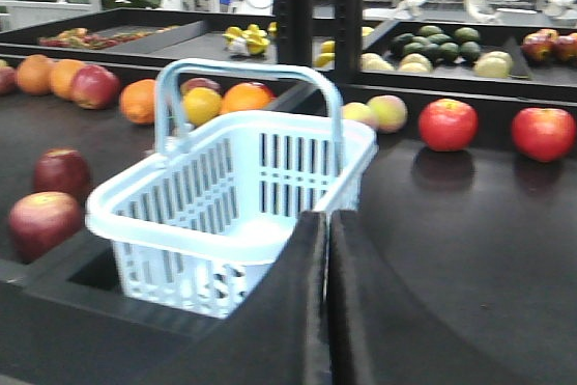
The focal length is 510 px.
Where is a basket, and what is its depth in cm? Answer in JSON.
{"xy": [197, 219], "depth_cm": 57.2}
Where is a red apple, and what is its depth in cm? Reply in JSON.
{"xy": [95, 84], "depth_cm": 110.9}
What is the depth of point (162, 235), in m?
0.382
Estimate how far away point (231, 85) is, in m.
1.143
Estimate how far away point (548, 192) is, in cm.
75.9
